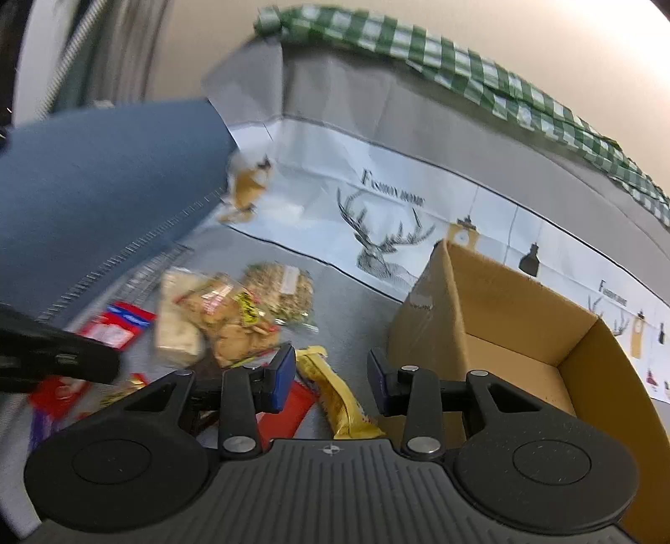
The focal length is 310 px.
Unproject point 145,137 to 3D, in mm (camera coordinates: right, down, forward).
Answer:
(-212, -163, 282)

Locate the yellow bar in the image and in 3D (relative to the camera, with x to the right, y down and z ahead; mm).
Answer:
[341,397], at (7, 91, 233)

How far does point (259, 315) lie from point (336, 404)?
0.102 meters

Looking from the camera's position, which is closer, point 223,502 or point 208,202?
point 223,502

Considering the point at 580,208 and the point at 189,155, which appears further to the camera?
the point at 580,208

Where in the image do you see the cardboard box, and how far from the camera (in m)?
[494,317], 0.356 m

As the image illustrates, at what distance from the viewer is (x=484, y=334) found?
0.373 meters

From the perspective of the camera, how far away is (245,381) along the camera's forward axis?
0.284 ft

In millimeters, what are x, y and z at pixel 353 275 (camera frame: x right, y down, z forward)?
(28, -8, 447)

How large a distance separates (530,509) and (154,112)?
47.1 centimetres

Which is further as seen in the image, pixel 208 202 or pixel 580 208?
pixel 580 208

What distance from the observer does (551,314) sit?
13.13 inches

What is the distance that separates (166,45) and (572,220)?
118.4cm

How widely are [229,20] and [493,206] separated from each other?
2.697 ft

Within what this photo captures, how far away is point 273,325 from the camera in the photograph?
28.9 centimetres

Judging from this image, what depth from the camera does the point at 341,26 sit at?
17.48 inches

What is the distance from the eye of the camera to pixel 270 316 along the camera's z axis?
0.943ft

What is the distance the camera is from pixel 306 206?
1.846 feet

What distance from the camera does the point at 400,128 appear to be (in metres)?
0.522
